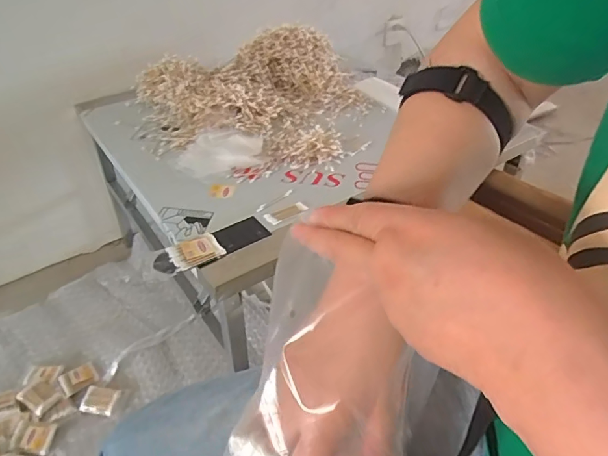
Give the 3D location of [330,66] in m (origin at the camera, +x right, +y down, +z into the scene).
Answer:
(0.065, -0.409, 1.147)

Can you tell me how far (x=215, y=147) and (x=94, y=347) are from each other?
0.582 metres

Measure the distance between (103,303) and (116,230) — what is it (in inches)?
11.42

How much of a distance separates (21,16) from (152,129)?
0.317 m

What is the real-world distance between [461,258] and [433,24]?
67.86 inches

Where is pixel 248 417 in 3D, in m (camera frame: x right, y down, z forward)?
(-0.041, 0.137, 0.340)

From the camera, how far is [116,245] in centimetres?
134.5

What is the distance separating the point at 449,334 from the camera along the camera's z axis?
20.8 centimetres

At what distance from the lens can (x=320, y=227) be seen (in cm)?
28.0

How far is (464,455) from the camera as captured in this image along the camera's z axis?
1.145 ft

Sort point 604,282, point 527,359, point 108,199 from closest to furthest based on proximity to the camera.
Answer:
point 527,359, point 604,282, point 108,199

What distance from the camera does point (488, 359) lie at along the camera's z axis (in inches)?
7.69

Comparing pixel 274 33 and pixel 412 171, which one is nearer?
pixel 412 171

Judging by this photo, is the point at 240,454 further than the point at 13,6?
No

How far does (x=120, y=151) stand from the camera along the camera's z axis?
89.9cm

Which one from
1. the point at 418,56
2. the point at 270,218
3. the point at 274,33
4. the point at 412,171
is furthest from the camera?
the point at 418,56

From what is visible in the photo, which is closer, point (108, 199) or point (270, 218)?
point (270, 218)

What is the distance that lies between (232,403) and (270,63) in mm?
910

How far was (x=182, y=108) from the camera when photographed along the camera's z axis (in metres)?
1.005

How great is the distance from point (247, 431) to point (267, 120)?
2.476 ft

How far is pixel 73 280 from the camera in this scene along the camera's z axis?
1.244 meters

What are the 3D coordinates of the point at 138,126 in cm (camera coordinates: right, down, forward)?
(-37.2, -22.8, 100.5)

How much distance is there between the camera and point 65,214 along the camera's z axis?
4.103 ft
